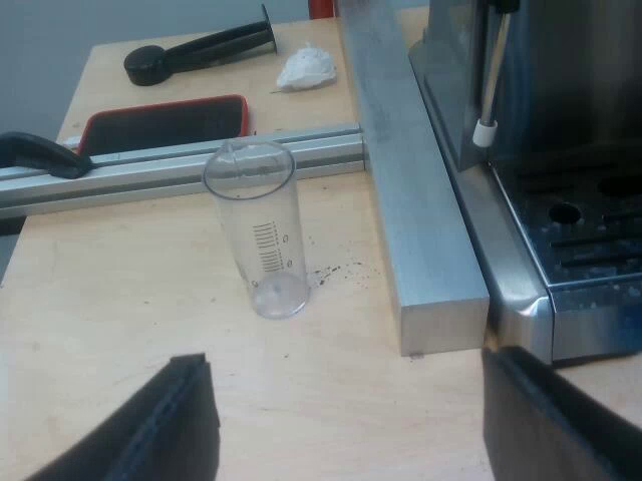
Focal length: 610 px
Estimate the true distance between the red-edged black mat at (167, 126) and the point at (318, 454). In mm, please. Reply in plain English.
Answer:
Best guess: 332 mm.
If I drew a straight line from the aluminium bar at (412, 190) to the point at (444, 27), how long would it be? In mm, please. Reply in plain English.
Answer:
roughly 123 mm
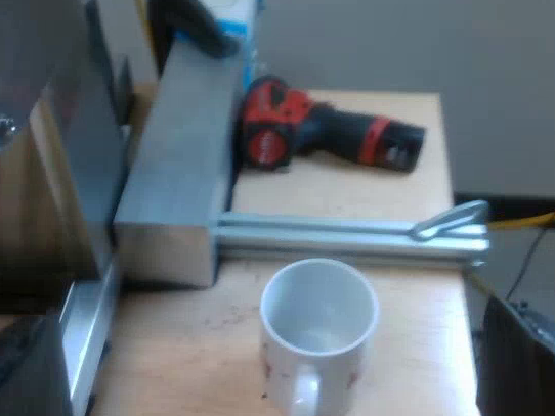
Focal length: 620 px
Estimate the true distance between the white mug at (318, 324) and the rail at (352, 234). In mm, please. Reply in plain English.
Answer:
Best guess: 112 mm.
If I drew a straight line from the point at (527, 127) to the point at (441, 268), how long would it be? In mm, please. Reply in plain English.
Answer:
roughly 1052 mm
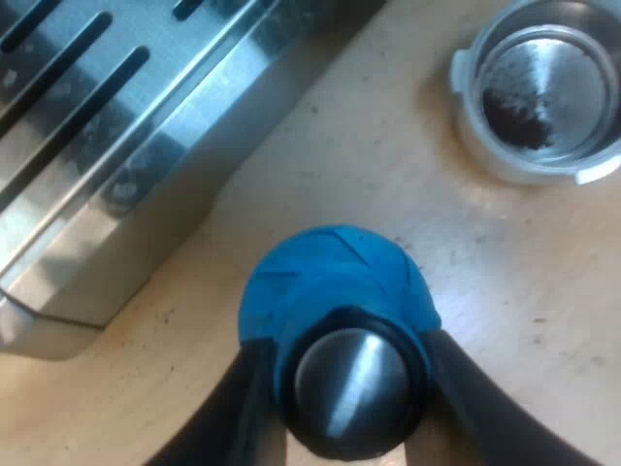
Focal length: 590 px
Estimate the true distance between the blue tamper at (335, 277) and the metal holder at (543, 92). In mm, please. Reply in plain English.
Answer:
Best guess: 125 mm.
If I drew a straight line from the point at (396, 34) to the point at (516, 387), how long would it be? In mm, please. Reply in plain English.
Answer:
roughly 141 mm
